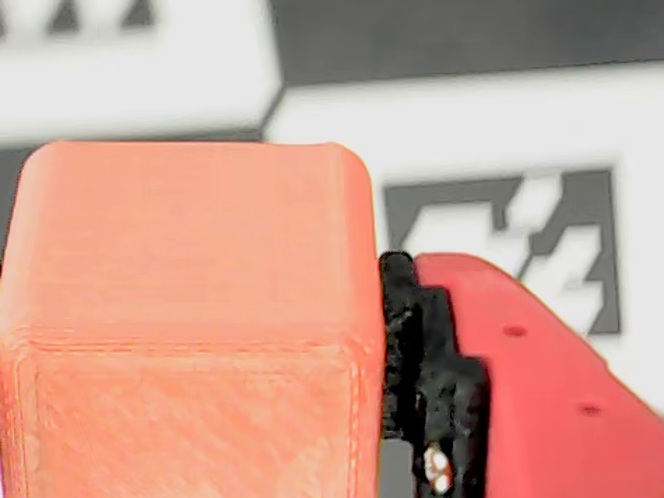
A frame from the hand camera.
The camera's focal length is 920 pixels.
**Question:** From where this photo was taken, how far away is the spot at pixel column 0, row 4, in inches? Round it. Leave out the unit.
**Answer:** 5

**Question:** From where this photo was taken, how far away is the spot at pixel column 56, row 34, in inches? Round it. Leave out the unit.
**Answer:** 5

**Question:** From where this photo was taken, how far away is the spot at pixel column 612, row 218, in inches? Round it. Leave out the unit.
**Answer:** 5

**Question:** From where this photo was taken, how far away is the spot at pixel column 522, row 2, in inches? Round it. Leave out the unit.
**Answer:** 5

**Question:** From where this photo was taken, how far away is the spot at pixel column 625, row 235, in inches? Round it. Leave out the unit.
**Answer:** 5

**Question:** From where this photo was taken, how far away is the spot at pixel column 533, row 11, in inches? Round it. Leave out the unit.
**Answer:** 5

